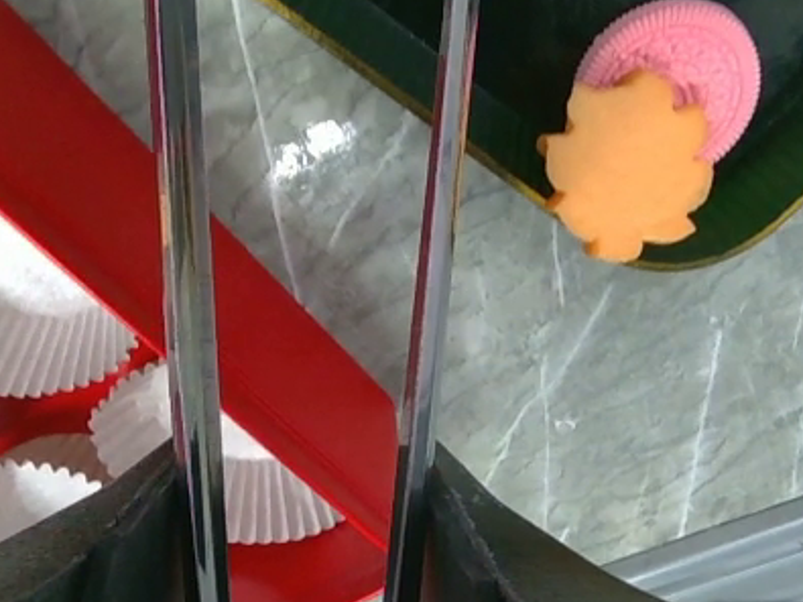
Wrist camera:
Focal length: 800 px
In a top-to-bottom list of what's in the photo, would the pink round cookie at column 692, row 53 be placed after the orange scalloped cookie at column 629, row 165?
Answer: No.
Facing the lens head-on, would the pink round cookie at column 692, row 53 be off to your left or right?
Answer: Left.
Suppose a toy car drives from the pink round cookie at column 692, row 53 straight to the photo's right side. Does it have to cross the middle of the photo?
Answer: No.
